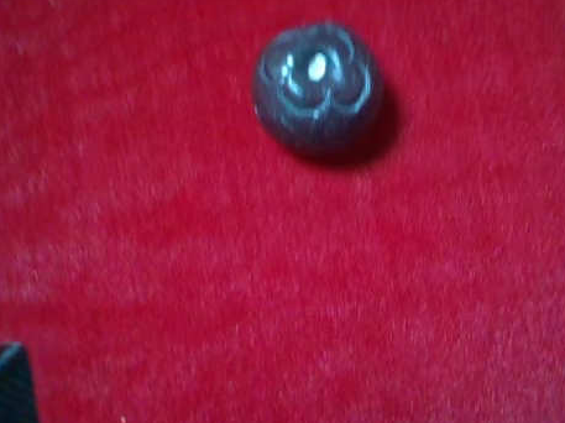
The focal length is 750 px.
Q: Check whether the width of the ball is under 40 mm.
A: No
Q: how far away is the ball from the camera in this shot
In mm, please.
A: Around 316 mm.
